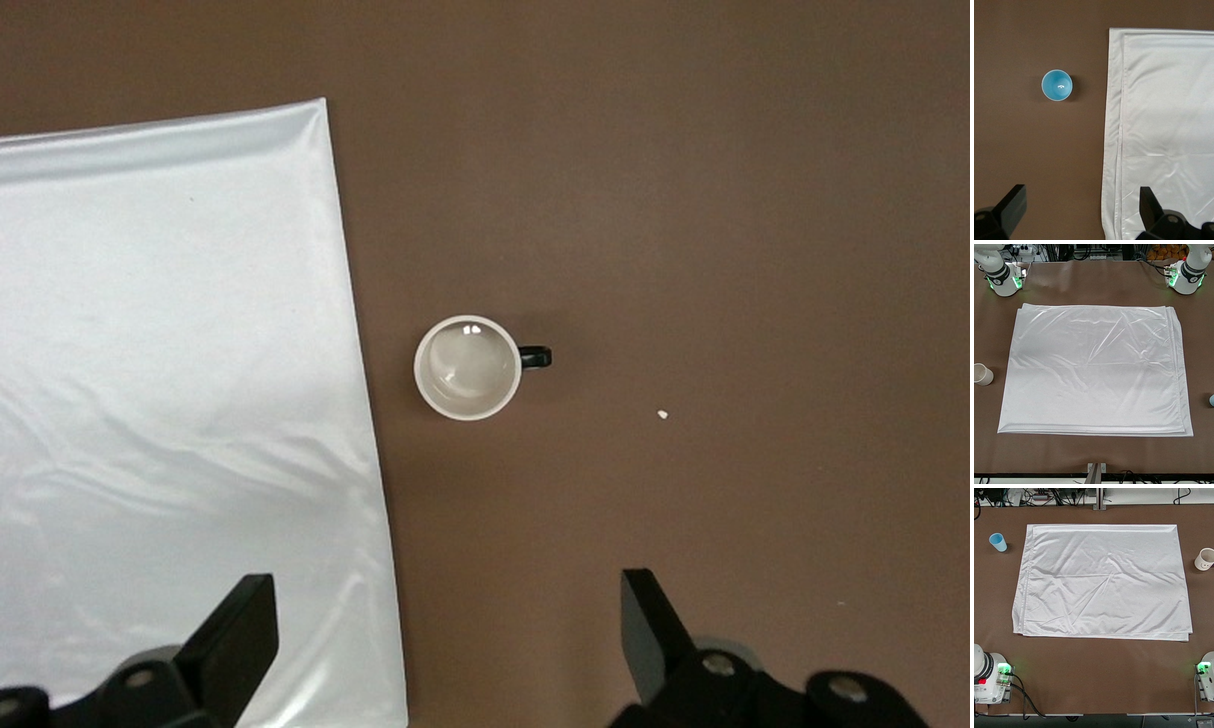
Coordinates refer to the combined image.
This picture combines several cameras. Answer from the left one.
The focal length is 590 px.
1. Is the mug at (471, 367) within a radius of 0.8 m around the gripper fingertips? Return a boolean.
true
